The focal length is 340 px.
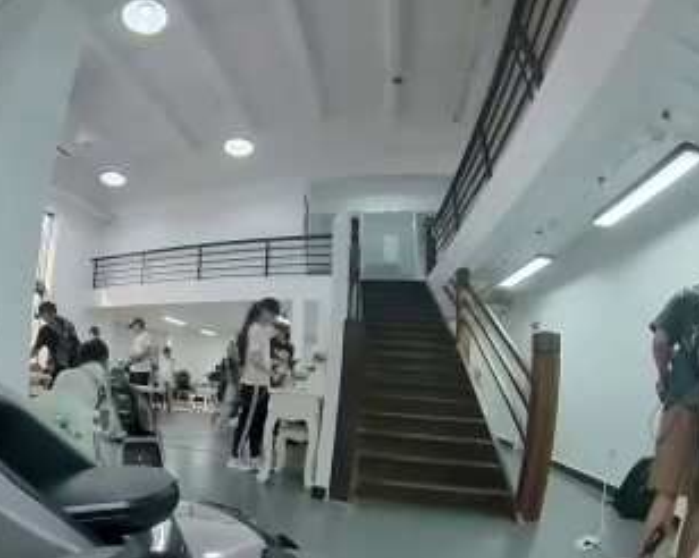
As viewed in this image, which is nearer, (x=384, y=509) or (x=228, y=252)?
(x=384, y=509)

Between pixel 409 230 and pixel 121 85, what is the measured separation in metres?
5.768

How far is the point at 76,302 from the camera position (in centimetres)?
549.7

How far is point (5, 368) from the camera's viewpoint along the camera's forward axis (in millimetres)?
637

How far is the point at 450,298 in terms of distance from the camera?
5125 millimetres

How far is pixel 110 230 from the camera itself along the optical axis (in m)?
6.607

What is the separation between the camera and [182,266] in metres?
6.518

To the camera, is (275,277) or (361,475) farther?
(275,277)

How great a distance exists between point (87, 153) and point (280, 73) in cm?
398.8

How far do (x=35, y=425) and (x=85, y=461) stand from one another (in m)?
0.036

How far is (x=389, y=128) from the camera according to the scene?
720.5 cm

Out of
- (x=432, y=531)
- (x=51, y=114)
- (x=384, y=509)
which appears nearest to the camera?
(x=51, y=114)

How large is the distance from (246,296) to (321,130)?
3.651 m

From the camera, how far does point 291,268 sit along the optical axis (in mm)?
6672

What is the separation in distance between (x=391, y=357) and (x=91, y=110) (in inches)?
248.74

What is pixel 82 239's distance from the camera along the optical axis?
5998mm

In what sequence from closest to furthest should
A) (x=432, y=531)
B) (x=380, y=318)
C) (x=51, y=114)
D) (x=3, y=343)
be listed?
(x=3, y=343), (x=51, y=114), (x=432, y=531), (x=380, y=318)

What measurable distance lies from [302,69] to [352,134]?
162.5 cm

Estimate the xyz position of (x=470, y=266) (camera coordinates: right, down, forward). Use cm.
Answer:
(149.7, -18.3, 460.7)

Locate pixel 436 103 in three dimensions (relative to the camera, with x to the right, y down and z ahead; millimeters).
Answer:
(1747, -3256, 6816)

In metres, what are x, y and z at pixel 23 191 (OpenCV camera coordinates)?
(-0.968, -0.364, 0.795)

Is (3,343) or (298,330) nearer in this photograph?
(3,343)

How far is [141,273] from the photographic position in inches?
251.64
